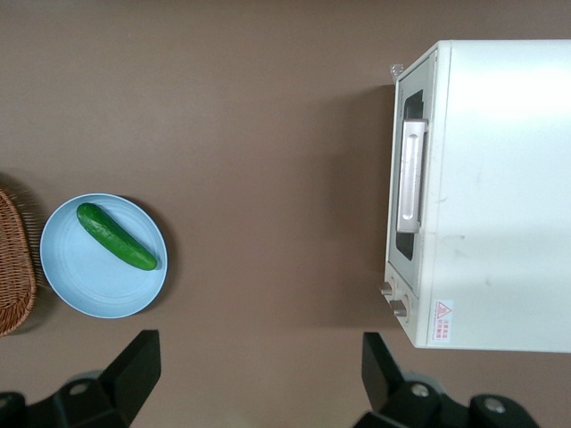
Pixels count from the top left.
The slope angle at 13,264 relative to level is 1 deg.
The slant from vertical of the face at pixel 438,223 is 87 deg.
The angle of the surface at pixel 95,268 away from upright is 90 deg.
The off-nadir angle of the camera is 9 deg.
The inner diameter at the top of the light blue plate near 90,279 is 21 cm.
